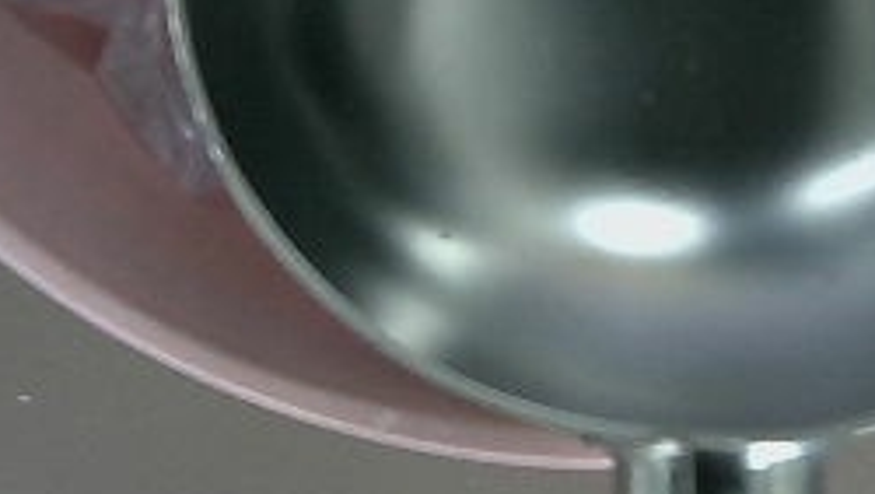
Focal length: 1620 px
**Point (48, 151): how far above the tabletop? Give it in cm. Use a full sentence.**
Relative to the tabletop, the height of point (48, 151) is 7.7 centimetres.

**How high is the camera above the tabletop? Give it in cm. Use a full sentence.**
The camera is 25.5 centimetres above the tabletop.

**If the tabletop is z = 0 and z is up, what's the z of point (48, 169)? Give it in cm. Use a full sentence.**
Measured up from the tabletop, point (48, 169) is at 7.9 centimetres.

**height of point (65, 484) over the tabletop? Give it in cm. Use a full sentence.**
Relative to the tabletop, the height of point (65, 484) is 0.0 centimetres.

